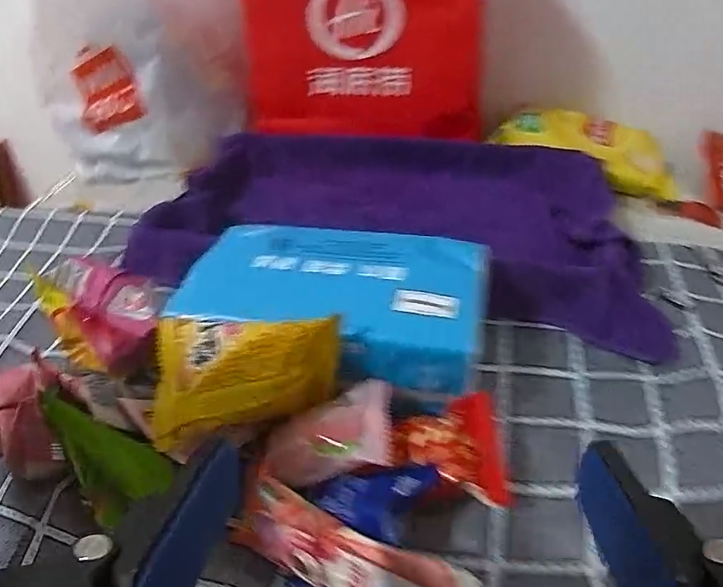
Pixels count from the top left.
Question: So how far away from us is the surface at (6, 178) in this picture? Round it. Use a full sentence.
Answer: From the viewpoint of this photo, the surface at (6, 178) is 30 inches away.

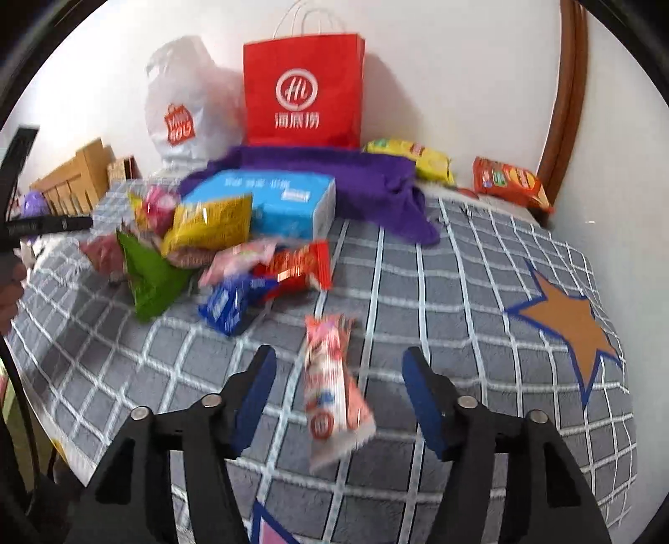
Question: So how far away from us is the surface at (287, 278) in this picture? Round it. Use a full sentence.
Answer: From the viewpoint of this photo, the surface at (287, 278) is 8 inches away.

